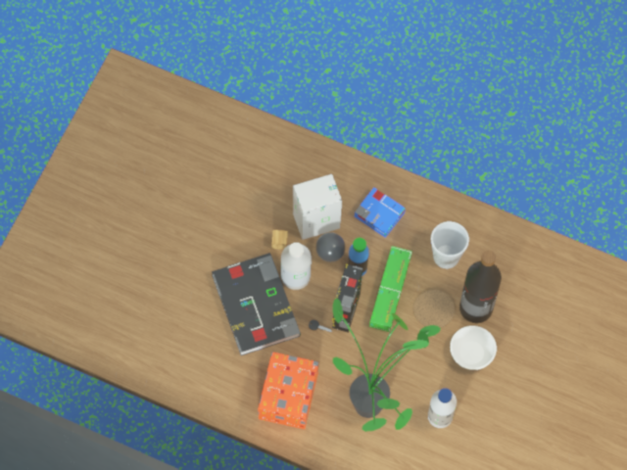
[request] Could you work out the distance between the box at (379, 211) and the bottle at (359, 255)? Answer in feet.
[reply] 0.6ft.
[request] Say whether the box at (379, 211) is located less than 20ft from the camera that shot this. True or false?
[reply] True.
[request] Give me the depth of the bowl at (473, 348). Answer in feet.
[reply] 14.8ft.
